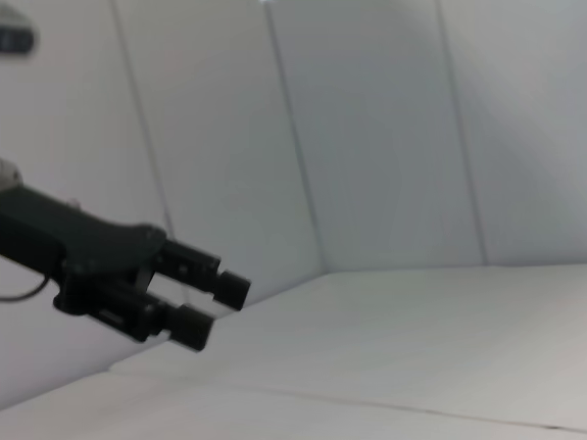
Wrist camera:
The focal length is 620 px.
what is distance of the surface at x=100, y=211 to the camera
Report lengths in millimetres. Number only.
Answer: 1002
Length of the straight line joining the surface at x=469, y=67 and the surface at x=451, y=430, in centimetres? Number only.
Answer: 70.5
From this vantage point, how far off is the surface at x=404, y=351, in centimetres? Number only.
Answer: 75.3
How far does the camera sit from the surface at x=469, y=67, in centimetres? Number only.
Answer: 105.0
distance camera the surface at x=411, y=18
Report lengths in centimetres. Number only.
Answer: 109.9
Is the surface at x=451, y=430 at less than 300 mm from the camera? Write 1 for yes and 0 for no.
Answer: 0
